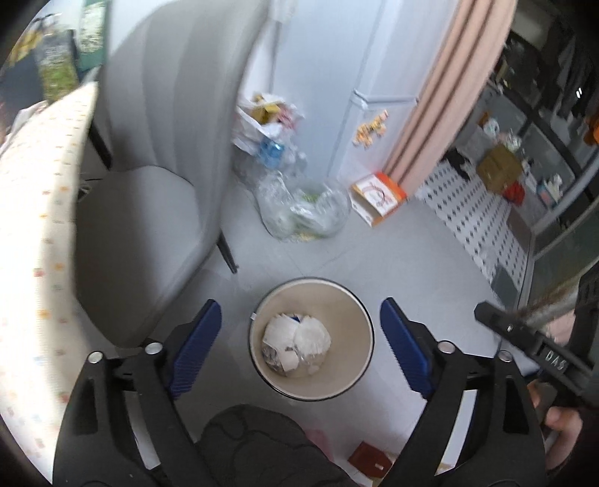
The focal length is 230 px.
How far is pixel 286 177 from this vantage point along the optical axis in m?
0.876

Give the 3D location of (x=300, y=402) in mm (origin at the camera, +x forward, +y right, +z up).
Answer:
(656, 3, -562)

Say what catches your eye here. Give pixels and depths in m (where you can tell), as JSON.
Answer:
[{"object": "dotted cloth", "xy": [34, 239]}, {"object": "grey chair", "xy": [150, 209], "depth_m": 0.447}, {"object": "round cream waste bin", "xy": [359, 360], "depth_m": 0.411}, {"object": "orange box", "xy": [378, 196], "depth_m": 1.075}]

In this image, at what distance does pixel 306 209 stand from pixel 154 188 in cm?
53.3

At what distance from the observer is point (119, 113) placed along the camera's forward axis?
0.388 metres

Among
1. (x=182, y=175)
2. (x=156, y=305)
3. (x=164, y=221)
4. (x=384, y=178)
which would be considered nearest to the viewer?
(x=156, y=305)

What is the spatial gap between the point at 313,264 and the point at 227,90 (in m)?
0.774

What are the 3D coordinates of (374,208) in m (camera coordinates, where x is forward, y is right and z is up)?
(1.036, 0.353, 0.150)

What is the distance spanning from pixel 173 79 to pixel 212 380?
0.883 meters

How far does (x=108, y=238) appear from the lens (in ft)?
1.267

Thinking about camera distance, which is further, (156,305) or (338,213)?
(338,213)

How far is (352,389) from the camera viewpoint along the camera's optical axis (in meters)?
0.701

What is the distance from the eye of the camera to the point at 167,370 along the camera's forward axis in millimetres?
61

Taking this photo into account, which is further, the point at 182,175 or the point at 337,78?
the point at 337,78

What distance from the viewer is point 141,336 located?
0.333 m

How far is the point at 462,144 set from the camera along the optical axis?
1920 millimetres

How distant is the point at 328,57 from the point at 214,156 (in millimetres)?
638

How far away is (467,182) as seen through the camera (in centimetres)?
159.9
